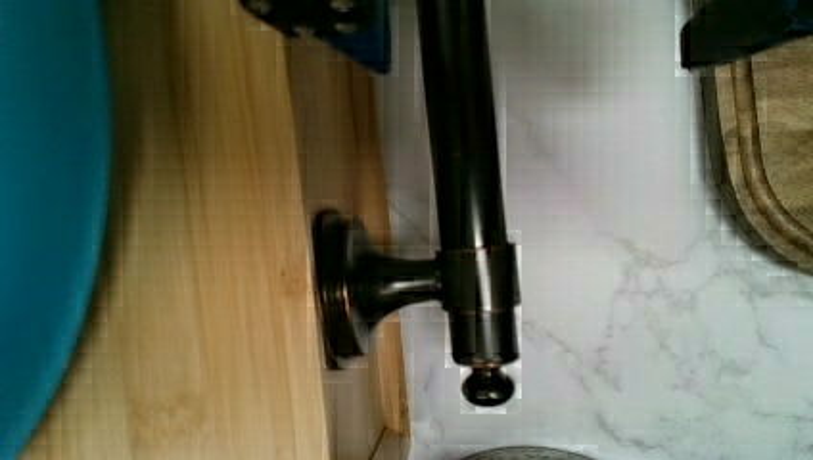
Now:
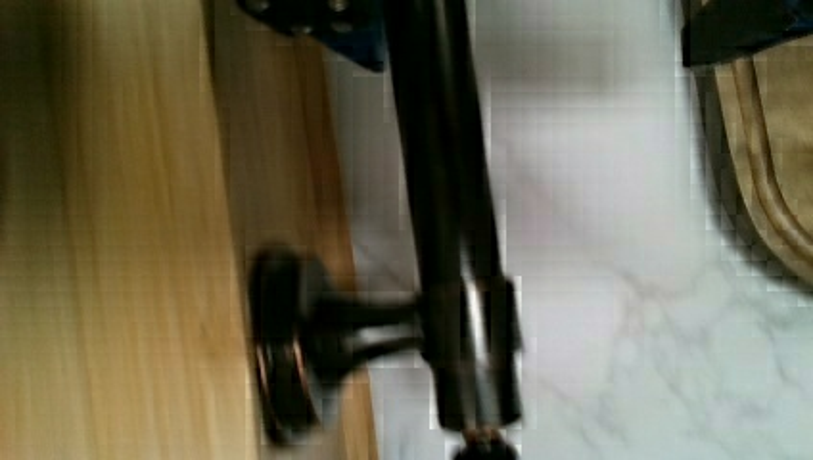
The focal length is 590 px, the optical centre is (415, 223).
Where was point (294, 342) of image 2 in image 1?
[343, 288]
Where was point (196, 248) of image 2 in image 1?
[276, 216]
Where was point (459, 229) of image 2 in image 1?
[474, 204]
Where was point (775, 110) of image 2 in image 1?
[767, 103]
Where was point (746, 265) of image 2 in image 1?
[731, 234]
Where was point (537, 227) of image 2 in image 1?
[550, 200]
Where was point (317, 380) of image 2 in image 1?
[362, 319]
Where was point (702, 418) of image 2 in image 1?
[687, 370]
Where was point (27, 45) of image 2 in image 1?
[152, 62]
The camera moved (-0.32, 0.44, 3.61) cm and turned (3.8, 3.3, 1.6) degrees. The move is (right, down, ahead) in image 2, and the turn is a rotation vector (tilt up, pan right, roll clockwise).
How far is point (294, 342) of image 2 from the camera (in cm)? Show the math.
Match in image 1: (343, 288)
Lens distortion: small
Corrected for the turn = (343, 288) rotated by (-3.8, -3.3, -1.6) degrees = (310, 331)
Parallax in x = 310 - 294 = 16 px
Pixels from centre = 310 - 415 = -105 px
Depth = (focal length × move right - pixels from centre × move ahead) / parallax = (590 × (-0.32) - (-105) × 3.61) / 16 = (-188.8 - (-379.05)) / 16 = 190.25 / 16 = 11.9 cm
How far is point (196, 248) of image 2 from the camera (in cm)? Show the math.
Match in image 1: (276, 216)
Lens distortion: small
Corrected for the turn = (276, 216) rotated by (-3.8, -3.3, -1.6) degrees = (240, 260)
Parallax in x = 240 - 196 = 44 px
Pixels from centre = 240 - 415 = -175 px
Depth = (focal length × move right - pixels from centre × move ahead) / parallax = (590 × (-0.32) - (-175) × 3.61) / 44 = (-188.8 - (-631.75)) / 44 = 442.95 / 44 = 10.1 cm
